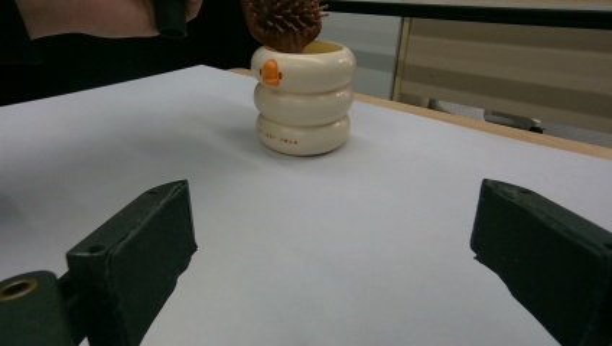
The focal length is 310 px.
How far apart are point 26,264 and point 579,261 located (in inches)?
10.64

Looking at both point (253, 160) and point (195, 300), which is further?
point (253, 160)

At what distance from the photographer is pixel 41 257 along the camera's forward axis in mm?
202

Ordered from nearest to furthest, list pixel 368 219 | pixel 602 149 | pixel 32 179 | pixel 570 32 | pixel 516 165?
pixel 368 219, pixel 32 179, pixel 516 165, pixel 602 149, pixel 570 32

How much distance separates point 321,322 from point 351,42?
1.528m

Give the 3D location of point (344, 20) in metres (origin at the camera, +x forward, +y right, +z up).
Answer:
(1.477, 0.188, 0.725)

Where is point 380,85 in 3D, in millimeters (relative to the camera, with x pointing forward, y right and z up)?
(1501, 363, 423)

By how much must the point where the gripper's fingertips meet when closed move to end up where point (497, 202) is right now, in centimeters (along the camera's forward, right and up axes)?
(-2.5, 4.5, 0.0)

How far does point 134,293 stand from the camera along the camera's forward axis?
6.4cm

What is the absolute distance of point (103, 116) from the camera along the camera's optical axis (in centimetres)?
41.1

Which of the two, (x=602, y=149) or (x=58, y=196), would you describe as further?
(x=602, y=149)

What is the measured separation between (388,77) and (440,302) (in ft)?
4.650

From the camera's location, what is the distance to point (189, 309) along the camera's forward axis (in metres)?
0.172

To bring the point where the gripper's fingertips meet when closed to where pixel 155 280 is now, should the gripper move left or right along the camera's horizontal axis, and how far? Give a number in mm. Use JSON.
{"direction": "left", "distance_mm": 43}

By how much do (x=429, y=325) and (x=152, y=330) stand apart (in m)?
0.145

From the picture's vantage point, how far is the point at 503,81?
1.222m

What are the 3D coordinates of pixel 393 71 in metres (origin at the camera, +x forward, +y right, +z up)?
(1.436, 0.408, 0.472)

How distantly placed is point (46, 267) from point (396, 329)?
0.213 m

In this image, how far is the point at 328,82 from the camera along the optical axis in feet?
0.932

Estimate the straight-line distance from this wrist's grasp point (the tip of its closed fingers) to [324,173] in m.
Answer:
0.184

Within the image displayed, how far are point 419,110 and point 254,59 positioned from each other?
11.42 inches

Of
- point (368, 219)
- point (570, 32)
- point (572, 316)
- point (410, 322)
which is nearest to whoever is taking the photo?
point (572, 316)

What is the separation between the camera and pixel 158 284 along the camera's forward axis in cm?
7.3

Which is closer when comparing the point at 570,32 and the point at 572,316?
the point at 572,316

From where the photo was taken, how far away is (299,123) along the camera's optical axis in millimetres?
299

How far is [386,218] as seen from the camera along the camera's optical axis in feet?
0.789

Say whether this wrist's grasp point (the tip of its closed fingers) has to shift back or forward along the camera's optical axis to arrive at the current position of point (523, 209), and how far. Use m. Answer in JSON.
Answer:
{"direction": "back", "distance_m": 0.033}
